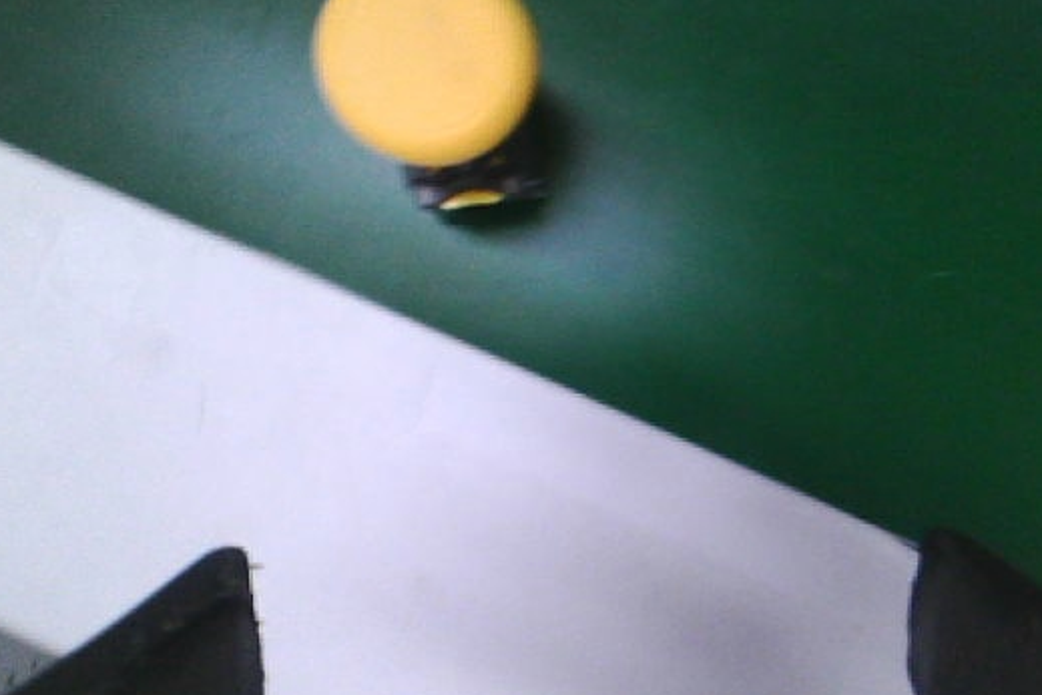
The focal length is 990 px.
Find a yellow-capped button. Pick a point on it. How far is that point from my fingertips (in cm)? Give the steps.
Where the fingertips would meet: pixel (605, 617), depth: about 11.7 cm
Yellow-capped button: pixel (422, 33), depth: about 17.3 cm
Ahead = object depth - fingertip depth = 17.3 - 11.7 = 5.6 cm
Right of the fingertips: about -3.0 cm
Down from the fingertips: about -8.6 cm
Total distance = sqrt(ahead^2 + right^2 + down^2) = sqrt(5.6^2 + (-3.0)^2 + (-8.6)^2) = 10.7 cm
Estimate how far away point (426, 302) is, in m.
0.243
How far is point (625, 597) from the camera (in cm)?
30.2
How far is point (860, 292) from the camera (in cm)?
24.2
